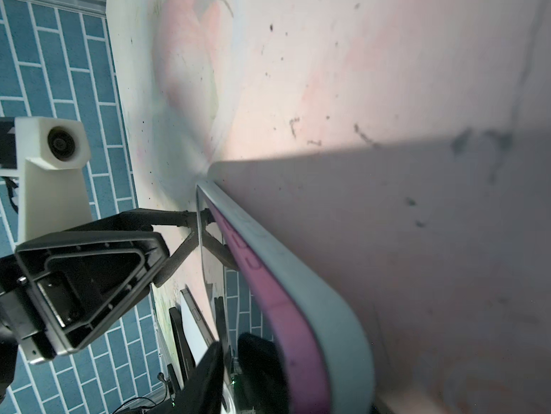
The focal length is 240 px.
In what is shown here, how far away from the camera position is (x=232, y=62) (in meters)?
0.120

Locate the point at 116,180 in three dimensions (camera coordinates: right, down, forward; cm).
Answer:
(-41.2, -6.2, 60.8)

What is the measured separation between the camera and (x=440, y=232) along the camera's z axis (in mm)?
58

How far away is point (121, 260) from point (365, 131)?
0.141 meters

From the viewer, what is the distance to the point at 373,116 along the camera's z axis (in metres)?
0.066

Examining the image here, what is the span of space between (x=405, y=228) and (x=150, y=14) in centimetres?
28.0

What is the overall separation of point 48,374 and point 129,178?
1.692 ft

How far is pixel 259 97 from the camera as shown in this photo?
10.5cm

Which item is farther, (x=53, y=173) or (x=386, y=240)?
(x=53, y=173)

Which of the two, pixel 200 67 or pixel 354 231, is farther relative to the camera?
pixel 200 67

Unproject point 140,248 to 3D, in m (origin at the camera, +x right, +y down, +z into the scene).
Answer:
(-0.069, 0.020, 0.120)

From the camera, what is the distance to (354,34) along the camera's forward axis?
67mm

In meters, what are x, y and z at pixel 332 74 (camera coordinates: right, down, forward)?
(0.017, -0.037, 0.074)

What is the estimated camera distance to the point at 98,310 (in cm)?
12.3

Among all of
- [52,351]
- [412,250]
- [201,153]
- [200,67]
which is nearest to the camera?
[412,250]

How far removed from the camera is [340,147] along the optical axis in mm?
76

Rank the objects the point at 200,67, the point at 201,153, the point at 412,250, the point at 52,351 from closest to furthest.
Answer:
the point at 412,250 → the point at 52,351 → the point at 200,67 → the point at 201,153

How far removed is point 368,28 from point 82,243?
148 mm

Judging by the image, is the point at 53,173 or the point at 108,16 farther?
the point at 108,16

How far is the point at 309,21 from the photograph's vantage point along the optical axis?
0.079 meters

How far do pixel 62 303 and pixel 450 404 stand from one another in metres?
0.164

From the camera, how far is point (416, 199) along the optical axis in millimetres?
61

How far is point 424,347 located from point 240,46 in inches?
5.01
